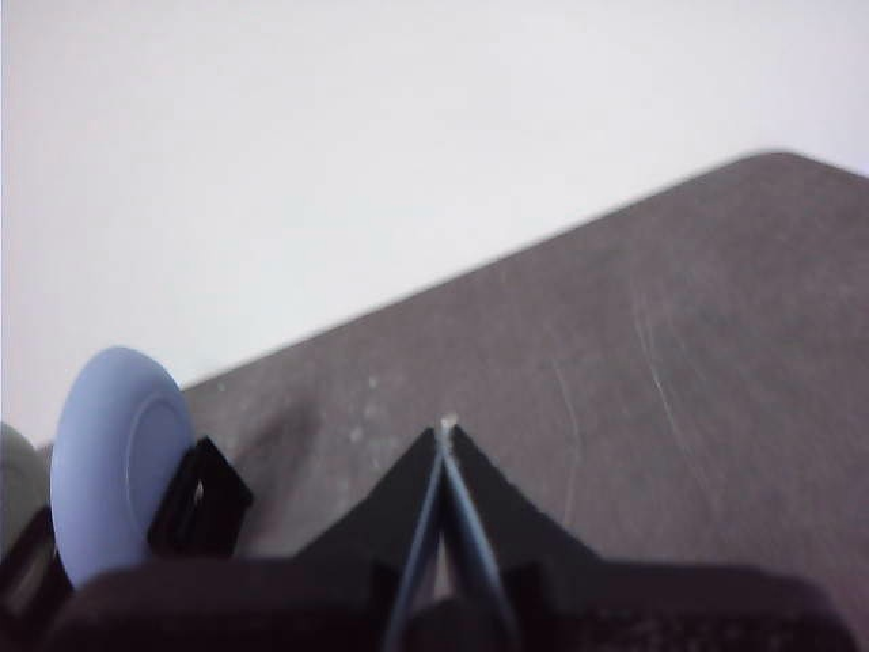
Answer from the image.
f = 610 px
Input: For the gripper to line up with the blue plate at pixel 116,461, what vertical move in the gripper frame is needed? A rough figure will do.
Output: Should be 160 mm down.
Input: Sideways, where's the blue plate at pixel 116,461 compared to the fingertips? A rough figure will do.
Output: 217 mm to the left or so.
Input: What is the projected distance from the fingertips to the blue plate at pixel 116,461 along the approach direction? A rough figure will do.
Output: 232 mm or so.
